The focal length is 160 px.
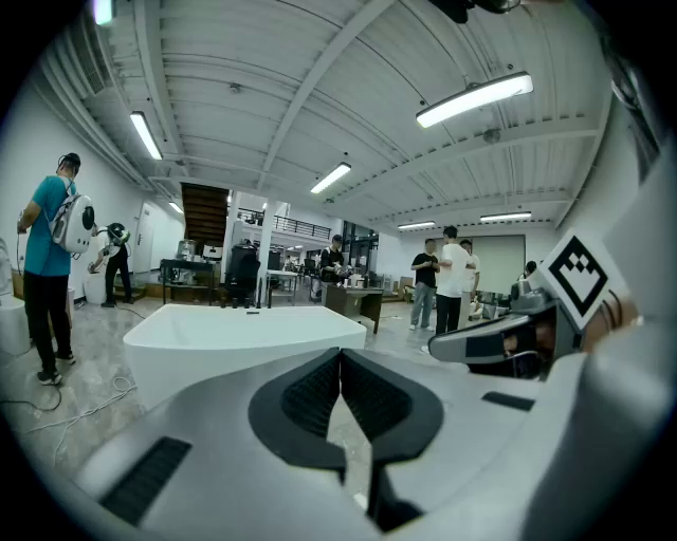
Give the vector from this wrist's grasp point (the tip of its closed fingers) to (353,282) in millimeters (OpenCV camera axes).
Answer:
(212, 118, 2098)

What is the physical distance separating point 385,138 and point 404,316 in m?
3.72

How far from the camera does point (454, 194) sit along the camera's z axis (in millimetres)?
2971

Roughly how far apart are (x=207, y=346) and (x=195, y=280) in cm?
348.3

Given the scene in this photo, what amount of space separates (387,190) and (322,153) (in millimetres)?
1750

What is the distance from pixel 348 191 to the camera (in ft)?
11.86

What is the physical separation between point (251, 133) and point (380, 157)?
2.10 m

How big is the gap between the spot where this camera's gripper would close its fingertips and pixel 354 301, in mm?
2398

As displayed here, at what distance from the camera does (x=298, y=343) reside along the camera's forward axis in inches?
32.19

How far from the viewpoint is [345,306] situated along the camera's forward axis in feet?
6.95

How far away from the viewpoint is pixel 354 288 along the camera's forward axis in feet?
7.18

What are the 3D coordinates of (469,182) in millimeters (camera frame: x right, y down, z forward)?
(2555, -1725, 2370)

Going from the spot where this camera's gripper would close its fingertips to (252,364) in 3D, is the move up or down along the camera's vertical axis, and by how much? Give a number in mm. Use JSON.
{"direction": "down", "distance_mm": 420}

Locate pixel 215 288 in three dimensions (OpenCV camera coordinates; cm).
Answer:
(-274.8, 41.8, 306.7)

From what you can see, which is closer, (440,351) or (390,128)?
(440,351)

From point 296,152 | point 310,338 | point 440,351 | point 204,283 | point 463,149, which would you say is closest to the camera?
point 440,351

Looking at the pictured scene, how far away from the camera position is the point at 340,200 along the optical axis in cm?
389.6

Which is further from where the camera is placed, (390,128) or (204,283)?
(204,283)

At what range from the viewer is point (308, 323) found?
115.0cm

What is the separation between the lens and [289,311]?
1.42 metres

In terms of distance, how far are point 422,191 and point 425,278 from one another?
1.99 metres

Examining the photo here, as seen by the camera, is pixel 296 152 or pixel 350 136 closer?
pixel 350 136

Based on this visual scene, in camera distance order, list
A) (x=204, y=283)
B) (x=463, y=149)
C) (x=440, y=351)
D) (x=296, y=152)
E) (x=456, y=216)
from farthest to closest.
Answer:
(x=456, y=216)
(x=204, y=283)
(x=296, y=152)
(x=463, y=149)
(x=440, y=351)

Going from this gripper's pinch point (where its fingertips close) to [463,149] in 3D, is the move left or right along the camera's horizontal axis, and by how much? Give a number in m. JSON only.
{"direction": "right", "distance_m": 1.672}

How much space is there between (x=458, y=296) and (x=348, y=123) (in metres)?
2.76

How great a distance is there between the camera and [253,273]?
3.26 m

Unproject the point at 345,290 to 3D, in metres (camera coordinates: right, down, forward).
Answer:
(0.097, 0.260, 2.090)
